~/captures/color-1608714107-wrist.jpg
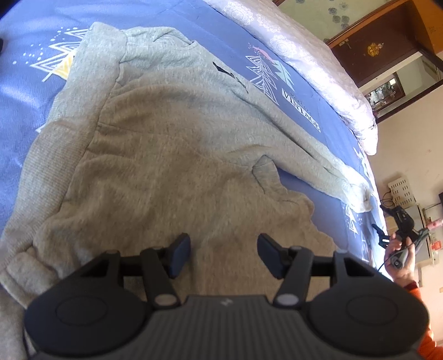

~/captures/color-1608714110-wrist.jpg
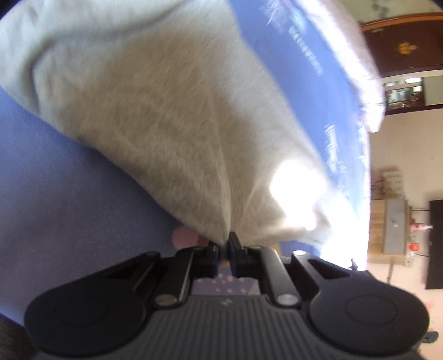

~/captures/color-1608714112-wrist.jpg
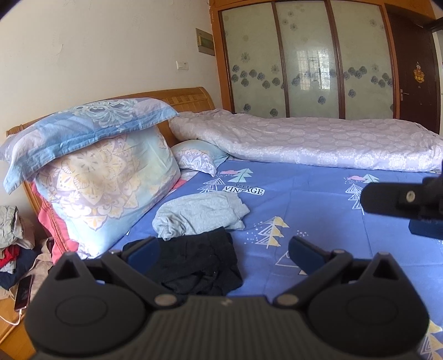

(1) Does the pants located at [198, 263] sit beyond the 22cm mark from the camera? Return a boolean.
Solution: true
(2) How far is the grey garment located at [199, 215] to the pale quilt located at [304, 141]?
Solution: Approximately 76.7cm.
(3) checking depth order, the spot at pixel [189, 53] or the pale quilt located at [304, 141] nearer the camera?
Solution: The pale quilt located at [304, 141] is the nearer one.
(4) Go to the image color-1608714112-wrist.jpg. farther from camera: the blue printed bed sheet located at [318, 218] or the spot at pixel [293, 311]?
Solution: The blue printed bed sheet located at [318, 218] is further.
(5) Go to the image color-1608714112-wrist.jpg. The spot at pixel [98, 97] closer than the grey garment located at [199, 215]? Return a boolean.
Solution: false
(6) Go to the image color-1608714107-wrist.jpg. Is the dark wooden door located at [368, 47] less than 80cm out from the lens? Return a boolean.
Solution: false
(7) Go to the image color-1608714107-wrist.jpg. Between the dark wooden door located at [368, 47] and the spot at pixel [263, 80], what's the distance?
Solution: About 224.8cm, straight-line.
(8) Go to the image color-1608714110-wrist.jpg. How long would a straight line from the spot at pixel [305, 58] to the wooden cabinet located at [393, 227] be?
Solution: About 109.1cm.
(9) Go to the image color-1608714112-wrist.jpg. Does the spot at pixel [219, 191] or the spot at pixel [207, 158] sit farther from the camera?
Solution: The spot at pixel [207, 158] sits farther back.
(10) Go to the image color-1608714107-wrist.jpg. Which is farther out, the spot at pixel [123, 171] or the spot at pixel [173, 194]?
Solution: The spot at pixel [173, 194] is more distant.
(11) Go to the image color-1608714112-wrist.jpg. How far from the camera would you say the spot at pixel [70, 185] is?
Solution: Roughly 45.6cm.
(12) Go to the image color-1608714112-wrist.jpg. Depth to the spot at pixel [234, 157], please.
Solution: 119.7cm.
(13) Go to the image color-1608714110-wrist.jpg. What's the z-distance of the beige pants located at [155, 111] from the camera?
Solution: The beige pants located at [155, 111] sits about 13.4cm away.
